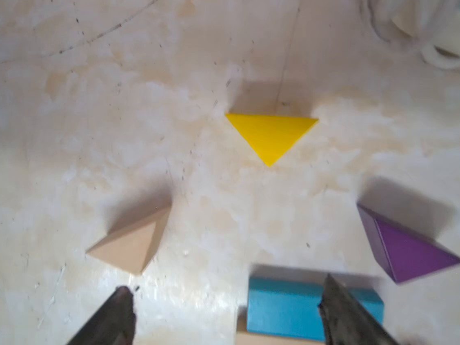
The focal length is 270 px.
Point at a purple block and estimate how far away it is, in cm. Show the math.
Location: (410, 256)
Edge pixels: (389, 275), (412, 230)
Span in pixels = √((412 − 389)² + (275 − 230)²) = 51 px
Actual span ≈ 2.9 cm
Distance = focal length × actual span ÷ span in pixels = 270 × 2.9 ÷ 51 = 15.4 cm
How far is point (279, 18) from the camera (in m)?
0.192
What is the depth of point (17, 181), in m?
0.216
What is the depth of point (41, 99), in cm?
21.1
